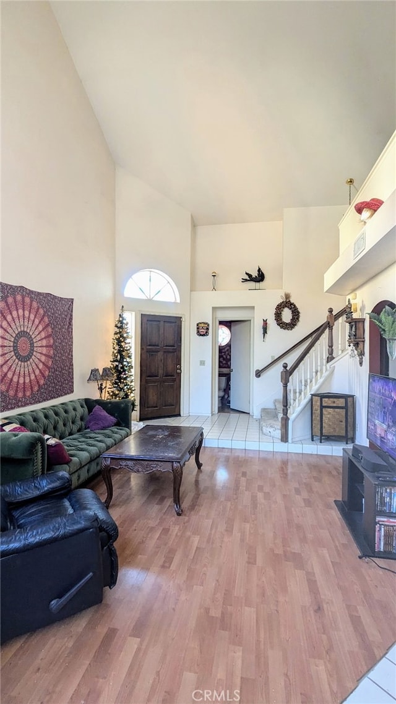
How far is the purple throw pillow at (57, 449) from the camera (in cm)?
302.9
